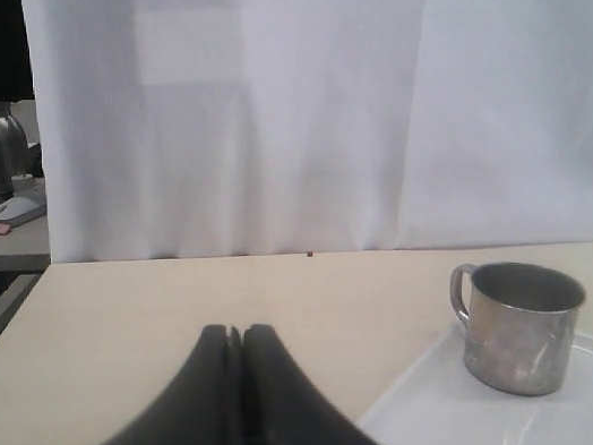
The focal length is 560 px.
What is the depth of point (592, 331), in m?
0.518
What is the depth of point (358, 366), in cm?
48.1
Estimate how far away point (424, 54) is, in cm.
60.7
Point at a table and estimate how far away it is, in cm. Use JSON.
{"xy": [145, 301], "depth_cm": 59.5}
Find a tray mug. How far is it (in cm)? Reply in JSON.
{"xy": [517, 331], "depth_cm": 41.7}
